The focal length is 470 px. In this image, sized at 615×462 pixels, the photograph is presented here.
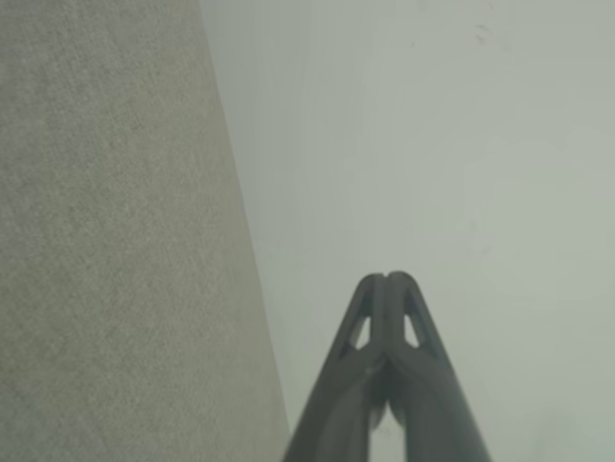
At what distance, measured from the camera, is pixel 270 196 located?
0.65 metres

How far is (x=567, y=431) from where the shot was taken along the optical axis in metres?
0.80

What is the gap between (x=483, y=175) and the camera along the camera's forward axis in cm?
58.3

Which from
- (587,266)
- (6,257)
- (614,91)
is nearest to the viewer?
(6,257)

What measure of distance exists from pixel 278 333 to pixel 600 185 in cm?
53.5

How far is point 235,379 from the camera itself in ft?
1.24

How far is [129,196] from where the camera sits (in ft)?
0.83

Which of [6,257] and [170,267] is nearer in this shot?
[6,257]

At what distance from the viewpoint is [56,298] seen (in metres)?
0.20

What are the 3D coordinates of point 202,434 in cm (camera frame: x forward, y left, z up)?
(32.1, 6.9, -13.5)

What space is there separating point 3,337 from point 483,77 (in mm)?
508

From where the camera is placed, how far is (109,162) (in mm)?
237

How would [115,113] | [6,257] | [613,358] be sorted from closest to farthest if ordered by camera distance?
[6,257] < [115,113] < [613,358]

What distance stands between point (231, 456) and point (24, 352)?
0.738ft

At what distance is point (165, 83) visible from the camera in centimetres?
29.1

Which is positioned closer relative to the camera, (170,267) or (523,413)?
(170,267)

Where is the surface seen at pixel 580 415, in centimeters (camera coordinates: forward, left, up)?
(78.3, -50.8, -34.8)

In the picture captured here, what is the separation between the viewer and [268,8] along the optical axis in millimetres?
527

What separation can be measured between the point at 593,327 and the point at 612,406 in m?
0.21

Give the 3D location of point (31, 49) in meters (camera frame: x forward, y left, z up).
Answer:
(0.196, 0.101, 0.067)

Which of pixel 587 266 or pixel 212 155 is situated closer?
pixel 212 155

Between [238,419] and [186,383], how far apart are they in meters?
0.10

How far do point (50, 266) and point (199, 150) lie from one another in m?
0.15
